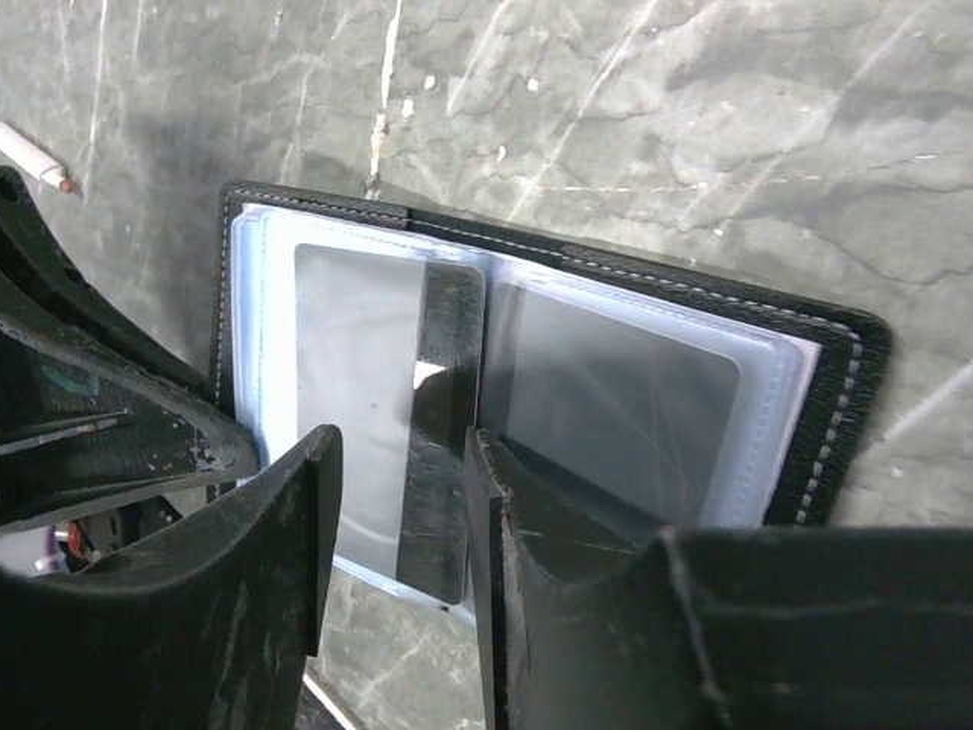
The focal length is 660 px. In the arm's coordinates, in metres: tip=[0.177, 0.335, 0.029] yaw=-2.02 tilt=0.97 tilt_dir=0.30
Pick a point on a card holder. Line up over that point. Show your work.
Card holder: at (646, 358)
Spot straight below the gripper: (437, 433)
Offset right in the image ≈ 0.048 m
Offset up in the image ≈ 0.024 m
Image right, in the arm's axes = (cos(yaw), sin(yaw)) = (cos(-2.02), sin(-2.02)) = (-0.434, -0.901)
Image up, in the arm's axes = (-sin(yaw), cos(yaw)) = (0.901, -0.434)
Move = offset right × image right + offset up × image up = 0.048 × (-0.434, -0.901) + 0.024 × (0.901, -0.434) = (0.001, -0.054) m
Goal = tip + move = (0.177, 0.335) + (0.001, -0.054) = (0.178, 0.281) m
Length of the move = √(0.001² + (-0.054)²) = 0.054 m
Lined up before the move (within 0.02 m)? 0.054 ≥ 0.02, so no
